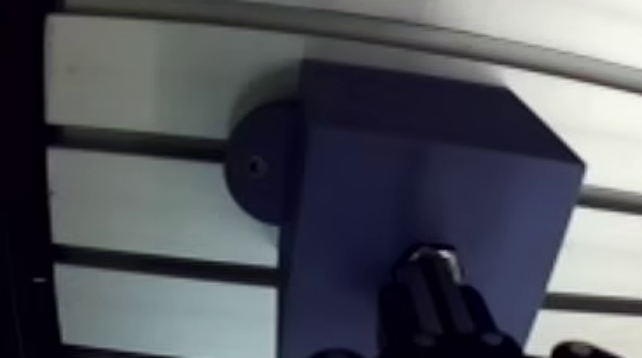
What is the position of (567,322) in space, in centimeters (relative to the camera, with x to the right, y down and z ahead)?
(11.0, 6.2, 28.0)

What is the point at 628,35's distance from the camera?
227 millimetres

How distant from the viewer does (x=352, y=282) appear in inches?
7.06

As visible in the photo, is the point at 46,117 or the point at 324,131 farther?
the point at 46,117

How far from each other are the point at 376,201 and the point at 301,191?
1.9 centimetres

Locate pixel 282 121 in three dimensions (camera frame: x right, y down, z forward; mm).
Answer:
(-13, -19, 226)

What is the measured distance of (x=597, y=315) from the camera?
278 millimetres

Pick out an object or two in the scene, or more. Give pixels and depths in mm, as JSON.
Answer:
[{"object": "blue block", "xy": [410, 184], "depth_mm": 170}]

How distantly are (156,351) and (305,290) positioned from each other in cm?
12.2

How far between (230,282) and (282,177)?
0.056 m

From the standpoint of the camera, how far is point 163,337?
10.63 inches

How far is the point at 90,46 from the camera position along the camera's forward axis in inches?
8.64

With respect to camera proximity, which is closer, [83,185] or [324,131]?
[324,131]

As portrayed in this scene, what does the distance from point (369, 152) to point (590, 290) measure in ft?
0.518

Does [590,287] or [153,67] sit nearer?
[153,67]

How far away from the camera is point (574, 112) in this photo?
238 millimetres

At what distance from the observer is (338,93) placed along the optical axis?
0.633 ft

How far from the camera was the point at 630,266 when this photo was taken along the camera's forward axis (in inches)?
10.55
